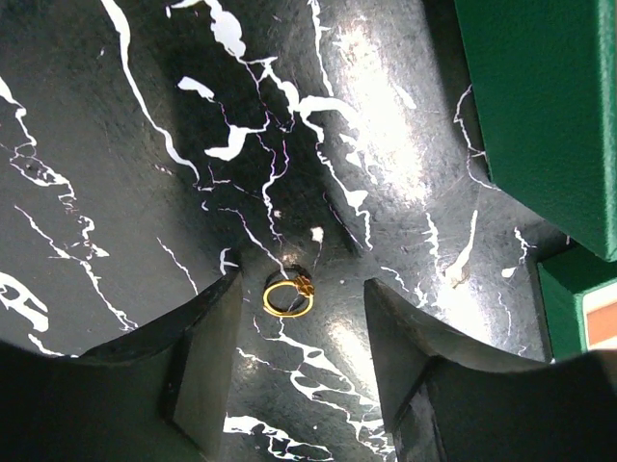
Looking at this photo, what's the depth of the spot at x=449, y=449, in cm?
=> 6.7 cm from the camera.
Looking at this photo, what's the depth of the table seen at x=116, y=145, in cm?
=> 12.5 cm from the camera.
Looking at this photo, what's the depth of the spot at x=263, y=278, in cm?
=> 15.7 cm from the camera.
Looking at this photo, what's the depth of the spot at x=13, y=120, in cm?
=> 11.8 cm from the camera.
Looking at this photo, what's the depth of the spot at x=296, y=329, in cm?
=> 17.2 cm from the camera.
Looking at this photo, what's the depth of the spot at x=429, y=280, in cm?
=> 16.7 cm from the camera.
